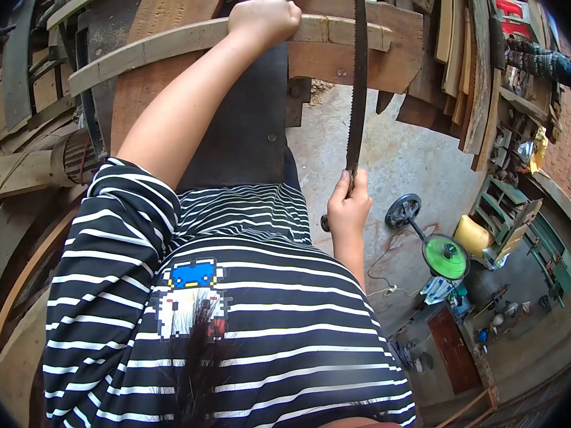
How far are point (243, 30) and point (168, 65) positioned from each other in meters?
0.147

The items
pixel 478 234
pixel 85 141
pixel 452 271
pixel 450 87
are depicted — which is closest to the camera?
pixel 450 87

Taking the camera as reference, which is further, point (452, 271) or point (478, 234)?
point (478, 234)

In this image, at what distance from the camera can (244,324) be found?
0.443 feet

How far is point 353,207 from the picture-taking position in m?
0.325

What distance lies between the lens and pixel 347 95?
43.29 inches

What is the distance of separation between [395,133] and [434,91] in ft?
3.699

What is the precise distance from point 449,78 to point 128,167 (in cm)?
52.8

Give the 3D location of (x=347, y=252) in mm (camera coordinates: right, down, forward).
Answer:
(101, 62, 345)

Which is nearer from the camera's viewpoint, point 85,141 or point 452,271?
point 85,141

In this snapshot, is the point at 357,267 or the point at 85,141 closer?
the point at 357,267

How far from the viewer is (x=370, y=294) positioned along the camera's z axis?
114.92 inches

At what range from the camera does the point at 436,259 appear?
137.6 cm

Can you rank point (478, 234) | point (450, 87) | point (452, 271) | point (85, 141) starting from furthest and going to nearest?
point (478, 234)
point (452, 271)
point (85, 141)
point (450, 87)

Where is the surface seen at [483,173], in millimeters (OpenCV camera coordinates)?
(2298, -472, 1720)

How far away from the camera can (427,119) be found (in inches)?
15.55

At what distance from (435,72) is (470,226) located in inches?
102.41

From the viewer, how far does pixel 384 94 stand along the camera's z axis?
0.359 m

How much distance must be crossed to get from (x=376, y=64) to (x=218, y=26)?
0.892 ft

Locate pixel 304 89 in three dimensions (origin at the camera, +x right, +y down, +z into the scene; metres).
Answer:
(0.044, -0.271, 0.422)

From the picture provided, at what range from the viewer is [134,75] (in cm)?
24.6

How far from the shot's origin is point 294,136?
1245 mm

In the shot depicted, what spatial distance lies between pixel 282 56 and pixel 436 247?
5.127 ft
